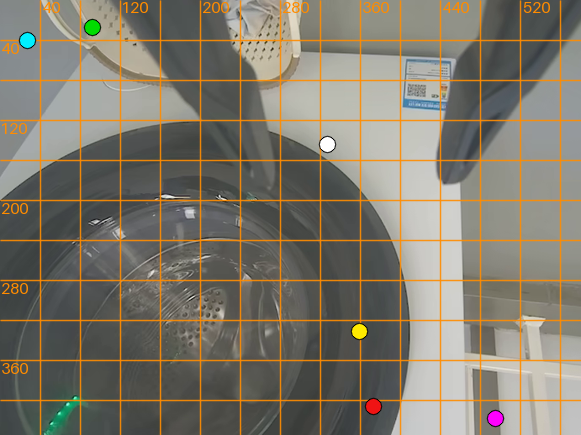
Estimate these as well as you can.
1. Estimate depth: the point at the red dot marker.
31.5 cm
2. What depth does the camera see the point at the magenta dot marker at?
95.9 cm
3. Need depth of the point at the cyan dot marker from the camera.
77.4 cm
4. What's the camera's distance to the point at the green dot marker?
56.9 cm
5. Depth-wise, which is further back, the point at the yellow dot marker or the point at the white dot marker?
the point at the white dot marker
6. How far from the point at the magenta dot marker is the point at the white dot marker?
88.0 cm
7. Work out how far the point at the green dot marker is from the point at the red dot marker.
55.7 cm
